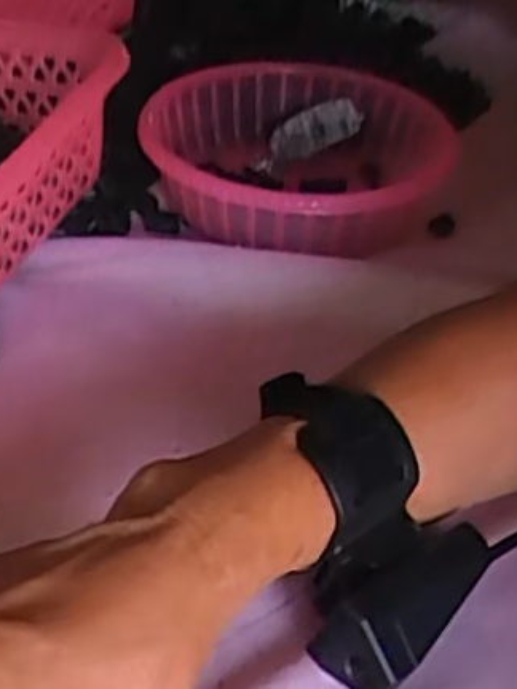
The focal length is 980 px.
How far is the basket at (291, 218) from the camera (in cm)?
56.2
